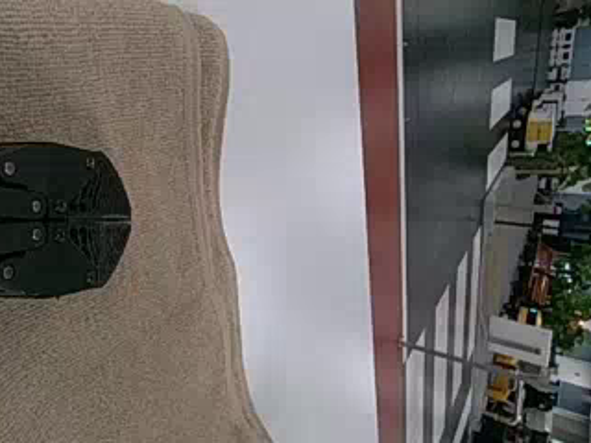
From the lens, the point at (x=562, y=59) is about 12.73 meters away.
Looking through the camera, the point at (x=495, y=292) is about 8.34 meters away.
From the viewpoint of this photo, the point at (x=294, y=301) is 0.39 meters away.
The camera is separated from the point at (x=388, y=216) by 2.97 meters.
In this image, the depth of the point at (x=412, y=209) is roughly 3.44 meters.
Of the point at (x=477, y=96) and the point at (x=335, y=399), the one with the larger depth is the point at (x=477, y=96).
